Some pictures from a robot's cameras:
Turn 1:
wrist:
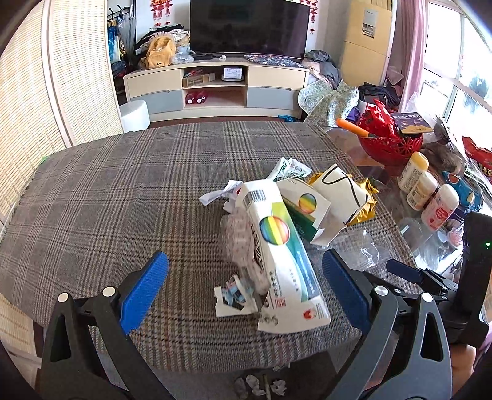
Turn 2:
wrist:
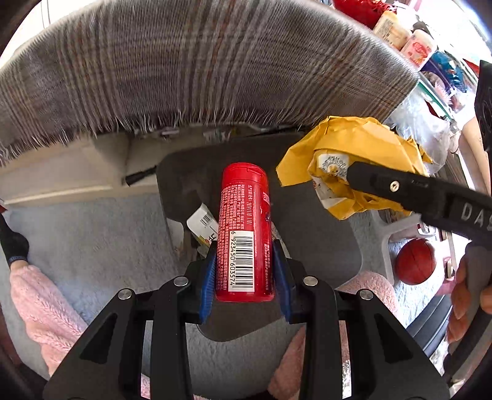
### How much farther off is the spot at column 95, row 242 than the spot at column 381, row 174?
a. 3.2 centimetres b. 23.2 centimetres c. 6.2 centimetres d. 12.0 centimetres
b

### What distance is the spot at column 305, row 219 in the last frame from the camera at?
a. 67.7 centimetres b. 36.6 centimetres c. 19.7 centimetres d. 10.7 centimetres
c

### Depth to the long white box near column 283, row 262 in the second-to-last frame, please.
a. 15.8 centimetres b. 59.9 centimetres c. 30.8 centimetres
a

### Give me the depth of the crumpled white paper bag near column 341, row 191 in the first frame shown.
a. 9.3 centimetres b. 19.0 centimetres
b

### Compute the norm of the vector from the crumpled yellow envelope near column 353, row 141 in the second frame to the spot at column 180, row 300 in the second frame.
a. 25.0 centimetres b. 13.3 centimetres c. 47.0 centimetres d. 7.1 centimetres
b

